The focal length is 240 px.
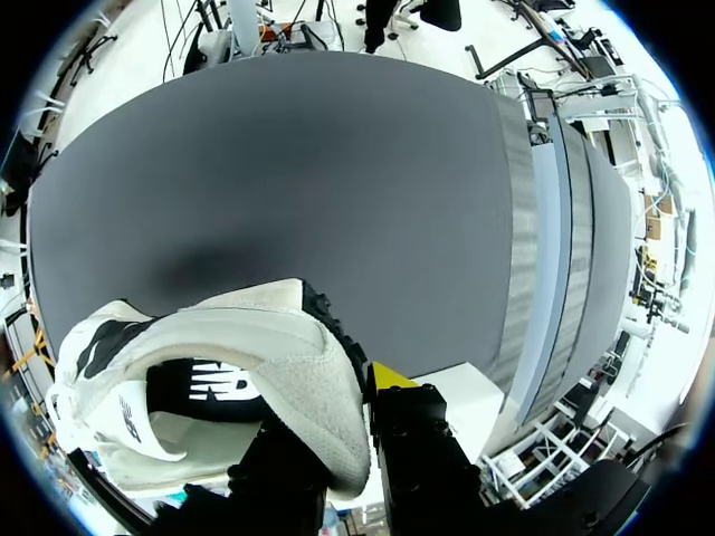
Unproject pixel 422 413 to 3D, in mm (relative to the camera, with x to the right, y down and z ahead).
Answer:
(25, 53, 75)

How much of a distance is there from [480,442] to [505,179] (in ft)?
2.036

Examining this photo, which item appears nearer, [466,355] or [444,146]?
[444,146]

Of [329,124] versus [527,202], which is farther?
[527,202]

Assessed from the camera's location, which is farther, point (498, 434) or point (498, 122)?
point (498, 434)

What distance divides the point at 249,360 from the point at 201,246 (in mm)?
346

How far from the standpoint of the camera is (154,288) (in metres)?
0.321

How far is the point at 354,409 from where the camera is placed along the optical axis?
7.6 centimetres

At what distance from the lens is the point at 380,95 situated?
0.341m

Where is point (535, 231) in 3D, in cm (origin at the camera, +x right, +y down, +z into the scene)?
(46.6, -10.9, 47.4)

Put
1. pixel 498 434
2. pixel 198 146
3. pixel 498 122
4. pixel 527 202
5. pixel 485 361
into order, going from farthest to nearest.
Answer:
pixel 498 434 > pixel 485 361 > pixel 527 202 > pixel 498 122 > pixel 198 146

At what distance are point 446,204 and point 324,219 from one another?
8.94 inches

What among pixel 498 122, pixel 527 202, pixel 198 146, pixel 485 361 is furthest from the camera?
pixel 485 361

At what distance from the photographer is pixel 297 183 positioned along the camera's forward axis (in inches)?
13.70

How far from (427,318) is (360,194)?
264 millimetres

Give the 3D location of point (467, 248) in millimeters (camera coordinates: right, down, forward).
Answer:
(224, -51, 434)

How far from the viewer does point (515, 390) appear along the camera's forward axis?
811mm

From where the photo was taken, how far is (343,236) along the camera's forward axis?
379 millimetres

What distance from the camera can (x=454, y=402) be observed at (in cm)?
36.3

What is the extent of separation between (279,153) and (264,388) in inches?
14.26

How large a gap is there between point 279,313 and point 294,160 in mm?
321

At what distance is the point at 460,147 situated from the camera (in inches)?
15.43

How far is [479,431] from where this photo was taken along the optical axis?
1.239 ft
